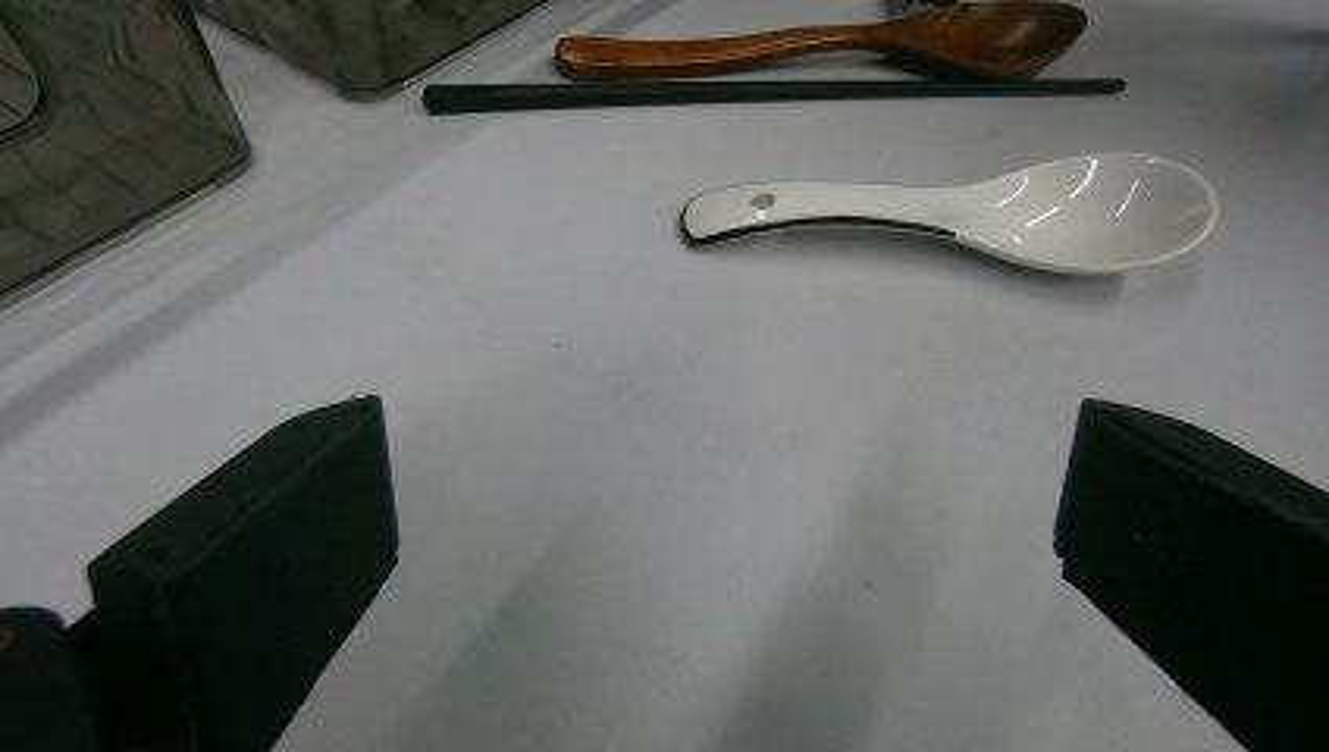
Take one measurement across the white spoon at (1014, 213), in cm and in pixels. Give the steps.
Real size ≈ 13.4 cm
Endpoints: (684, 213), (1214, 213)
Size in the image = 1214 − 684 = 530 px
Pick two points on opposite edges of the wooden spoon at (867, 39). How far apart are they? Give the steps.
Real size ≈ 17.2 cm
Endpoints: (562, 39), (1076, 39)
Size in the image = 1076 − 562 = 514 px
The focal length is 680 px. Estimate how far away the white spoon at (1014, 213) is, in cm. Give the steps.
Depth = focal length × real size ÷ size in the image = 680 × 13.4 ÷ 530 = 17.2 cm
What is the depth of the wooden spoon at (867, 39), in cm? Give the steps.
Depth = focal length × real size ÷ size in the image = 680 × 17.2 ÷ 514 = 22.8 cm
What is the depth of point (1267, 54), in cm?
27.5
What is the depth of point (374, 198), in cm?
17.4
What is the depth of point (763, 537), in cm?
13.2
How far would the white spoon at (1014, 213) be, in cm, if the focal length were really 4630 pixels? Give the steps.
Depth = focal length × real size ÷ size in the image = 4630 × 13.4 ÷ 530 = 117.1 cm
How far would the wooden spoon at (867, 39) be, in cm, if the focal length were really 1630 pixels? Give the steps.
Depth = focal length × real size ÷ size in the image = 1630 × 17.2 ÷ 514 = 54.5 cm
